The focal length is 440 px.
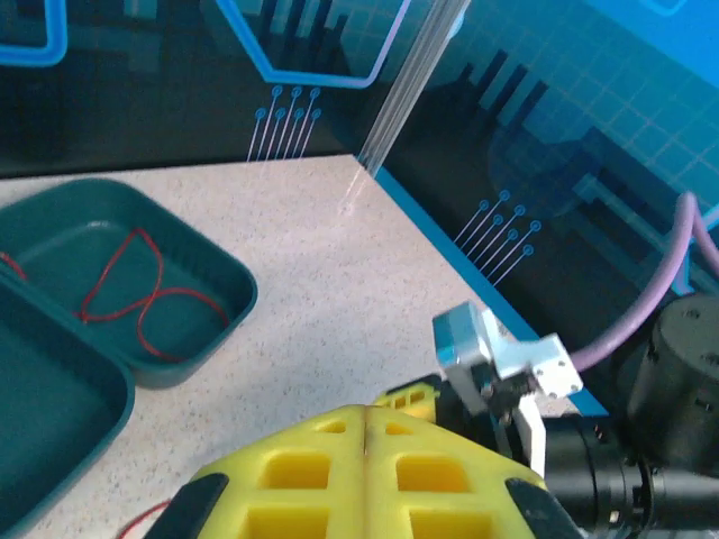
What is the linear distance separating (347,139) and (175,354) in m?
0.551

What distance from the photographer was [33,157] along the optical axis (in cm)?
51.8

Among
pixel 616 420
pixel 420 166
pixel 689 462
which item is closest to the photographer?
pixel 689 462

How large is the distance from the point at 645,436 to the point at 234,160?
2.183 feet

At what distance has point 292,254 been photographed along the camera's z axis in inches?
24.64

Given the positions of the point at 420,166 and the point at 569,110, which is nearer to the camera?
the point at 569,110

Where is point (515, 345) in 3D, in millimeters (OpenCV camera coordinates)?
(68, 33, 190)

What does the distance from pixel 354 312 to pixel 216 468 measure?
1.759 ft

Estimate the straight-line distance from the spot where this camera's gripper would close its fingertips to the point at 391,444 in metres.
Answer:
0.021

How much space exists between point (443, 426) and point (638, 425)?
0.324 ft

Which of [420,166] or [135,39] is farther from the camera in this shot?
[420,166]

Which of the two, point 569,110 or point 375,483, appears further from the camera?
point 569,110

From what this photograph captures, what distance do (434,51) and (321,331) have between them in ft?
1.729

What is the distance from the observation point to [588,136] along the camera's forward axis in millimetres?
624

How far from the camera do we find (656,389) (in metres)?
0.189

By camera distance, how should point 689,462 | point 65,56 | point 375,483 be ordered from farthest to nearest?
point 65,56, point 689,462, point 375,483

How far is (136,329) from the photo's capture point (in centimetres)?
45.1

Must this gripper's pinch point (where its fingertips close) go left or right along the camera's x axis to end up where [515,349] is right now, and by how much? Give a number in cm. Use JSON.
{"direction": "right", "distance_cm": 6.6}

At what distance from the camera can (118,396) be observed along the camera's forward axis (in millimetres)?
370

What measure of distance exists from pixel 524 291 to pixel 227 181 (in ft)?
1.716

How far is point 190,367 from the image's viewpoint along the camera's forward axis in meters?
0.395

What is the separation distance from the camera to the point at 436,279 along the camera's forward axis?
2.378 feet

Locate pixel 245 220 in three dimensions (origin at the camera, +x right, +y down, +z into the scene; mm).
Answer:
(-165, -70, 633)

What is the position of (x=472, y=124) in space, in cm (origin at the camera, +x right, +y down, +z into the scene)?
(19.4, -24.9, 74.9)

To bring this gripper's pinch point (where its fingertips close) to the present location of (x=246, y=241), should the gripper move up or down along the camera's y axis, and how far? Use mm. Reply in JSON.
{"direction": "up", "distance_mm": 71}

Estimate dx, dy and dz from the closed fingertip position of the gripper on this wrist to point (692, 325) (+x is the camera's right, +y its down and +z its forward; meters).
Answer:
(0.144, -0.010, 0.095)

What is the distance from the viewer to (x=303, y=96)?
0.705 meters
